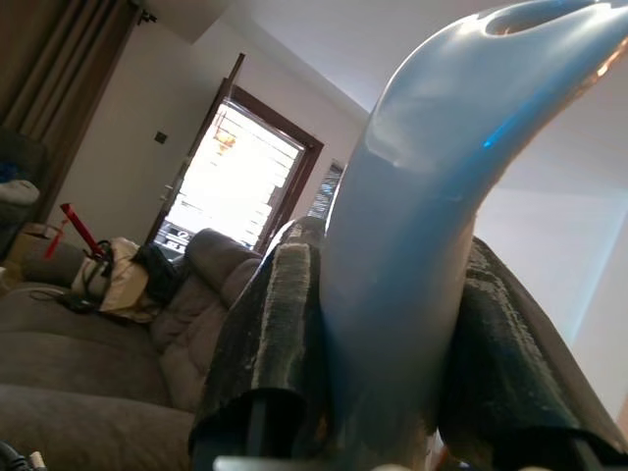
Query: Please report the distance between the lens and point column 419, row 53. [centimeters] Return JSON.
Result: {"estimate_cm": 7}
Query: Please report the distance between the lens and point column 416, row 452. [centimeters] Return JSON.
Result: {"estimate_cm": 6}
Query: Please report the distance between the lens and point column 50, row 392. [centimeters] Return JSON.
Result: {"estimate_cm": 88}
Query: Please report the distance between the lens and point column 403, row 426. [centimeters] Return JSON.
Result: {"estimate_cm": 6}
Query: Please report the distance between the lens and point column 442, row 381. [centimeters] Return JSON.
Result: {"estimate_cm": 6}
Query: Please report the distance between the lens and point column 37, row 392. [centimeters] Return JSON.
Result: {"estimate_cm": 87}
